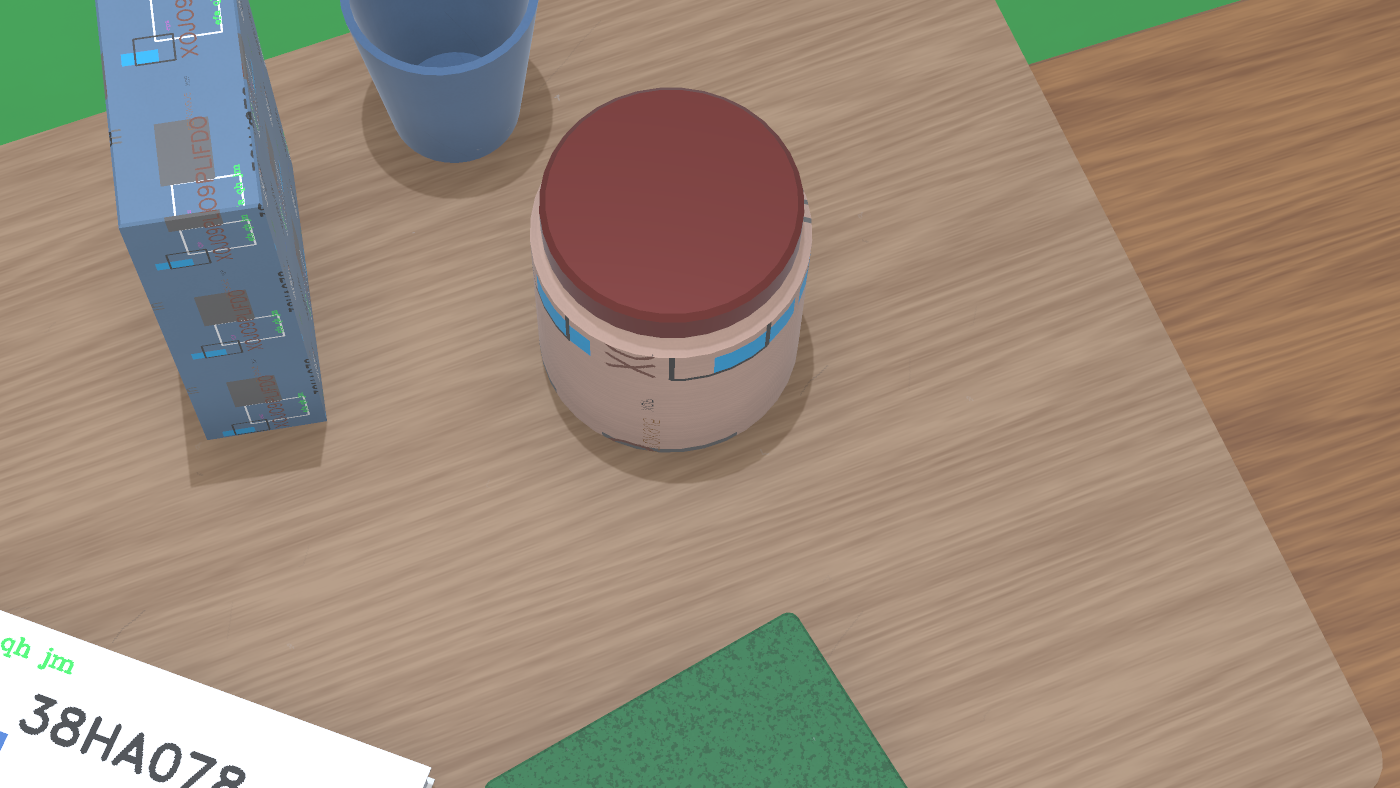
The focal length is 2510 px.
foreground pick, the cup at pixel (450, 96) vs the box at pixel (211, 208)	the box
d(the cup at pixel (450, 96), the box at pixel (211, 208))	6 inches
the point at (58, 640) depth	31 inches
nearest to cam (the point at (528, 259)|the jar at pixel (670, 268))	the jar at pixel (670, 268)
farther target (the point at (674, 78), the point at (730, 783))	the point at (674, 78)
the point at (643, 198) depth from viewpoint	30 inches
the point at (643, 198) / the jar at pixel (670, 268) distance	1 inch
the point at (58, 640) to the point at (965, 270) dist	13 inches
